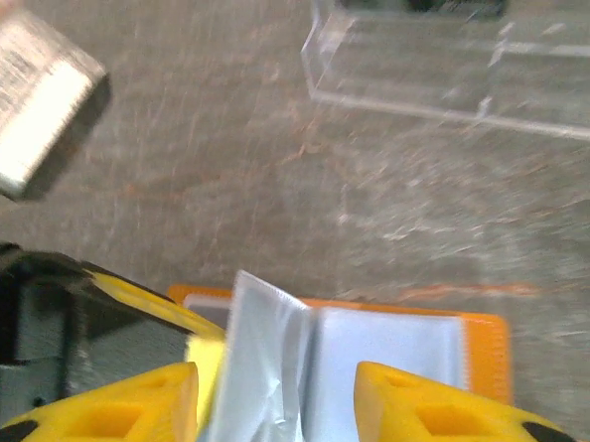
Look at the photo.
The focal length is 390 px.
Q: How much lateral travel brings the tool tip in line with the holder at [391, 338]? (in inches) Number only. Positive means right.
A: 1.9
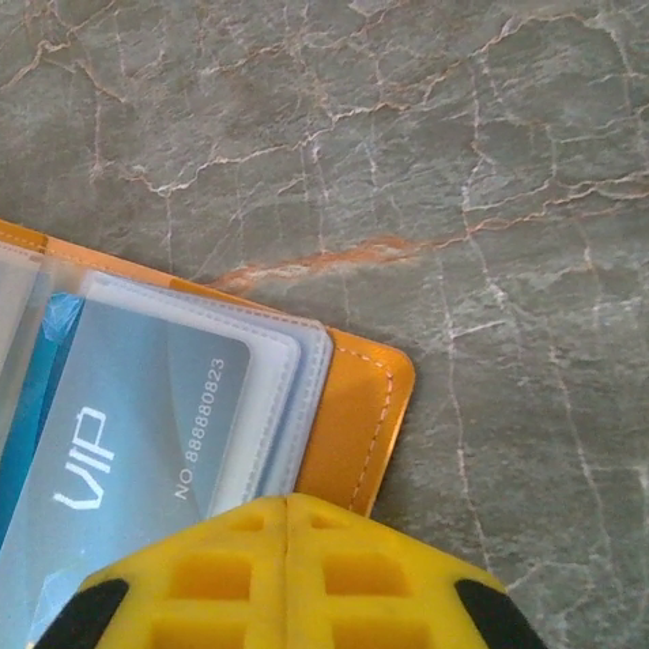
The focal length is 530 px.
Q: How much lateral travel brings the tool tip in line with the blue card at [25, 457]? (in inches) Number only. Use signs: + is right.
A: -2.3
